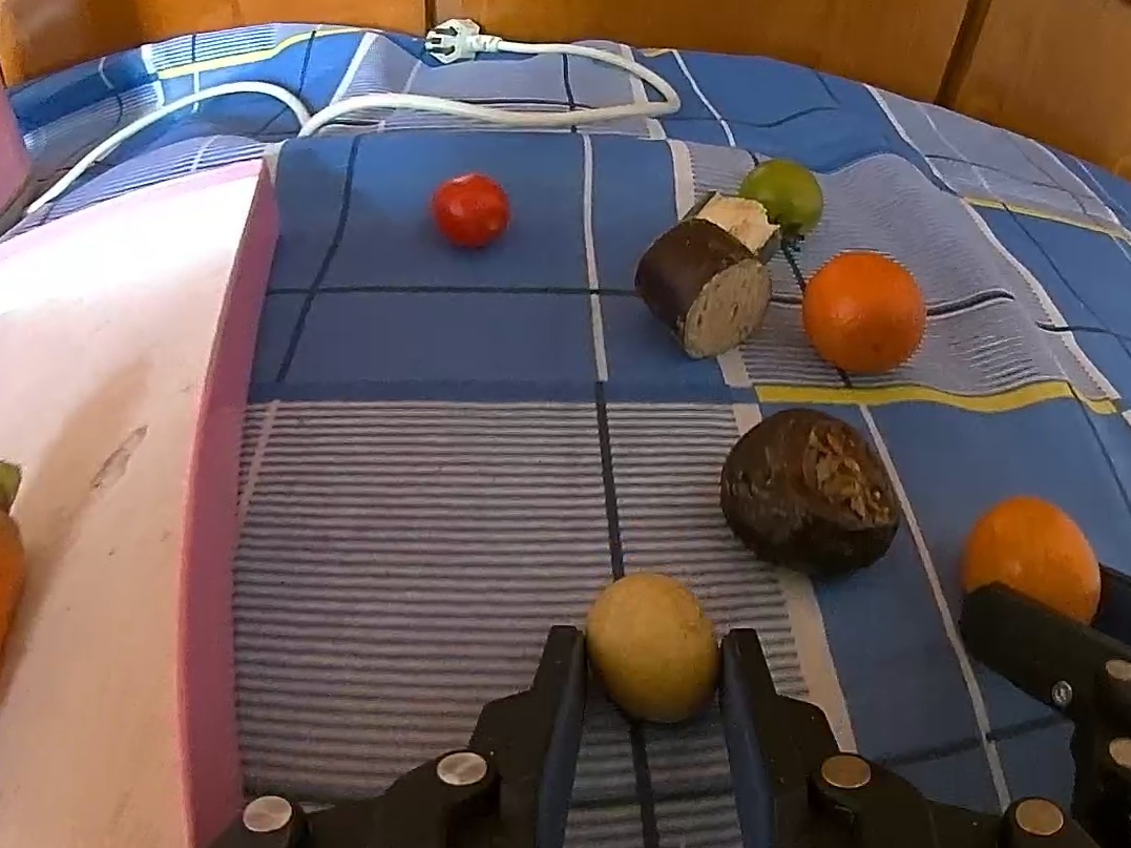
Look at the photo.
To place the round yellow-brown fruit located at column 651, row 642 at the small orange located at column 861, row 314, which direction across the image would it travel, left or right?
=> Right
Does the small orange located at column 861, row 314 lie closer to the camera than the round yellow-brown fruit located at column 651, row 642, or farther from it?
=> Farther
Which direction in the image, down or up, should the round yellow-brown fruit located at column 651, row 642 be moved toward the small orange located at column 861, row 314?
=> Up
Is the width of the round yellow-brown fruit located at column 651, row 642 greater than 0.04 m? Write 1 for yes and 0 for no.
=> 0
